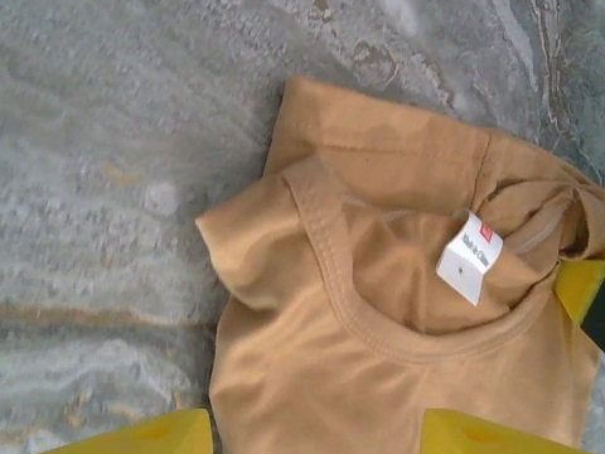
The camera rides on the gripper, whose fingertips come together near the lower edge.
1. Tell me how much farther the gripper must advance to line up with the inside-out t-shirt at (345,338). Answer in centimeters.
8.0cm from the fingertips.
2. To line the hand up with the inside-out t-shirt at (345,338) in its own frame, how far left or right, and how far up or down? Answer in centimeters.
It's 1.1cm right and 3.5cm down in the gripper's frame.
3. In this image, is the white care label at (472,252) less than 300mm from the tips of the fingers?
Yes.
